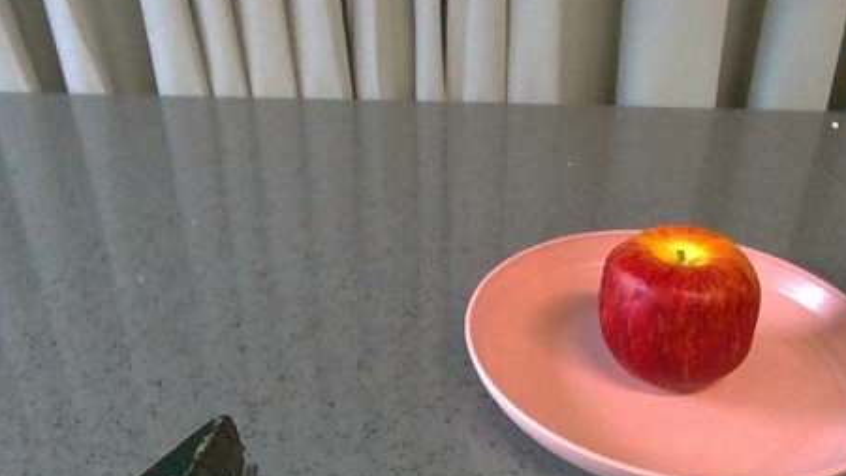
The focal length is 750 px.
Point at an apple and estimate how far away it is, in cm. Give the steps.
Pixel: (679, 290)
Opposite edges: (679, 226), (679, 392)
Apparent size = 392 − 226 = 166 px
True size ≈ 7.4 cm
Depth = focal length × true size / apparent size = 750 × 7.4 / 166 = 33.4 cm
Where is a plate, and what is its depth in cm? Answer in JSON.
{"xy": [788, 422], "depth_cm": 32.9}
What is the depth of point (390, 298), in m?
0.42
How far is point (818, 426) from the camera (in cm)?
32.6
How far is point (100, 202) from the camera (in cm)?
52.2
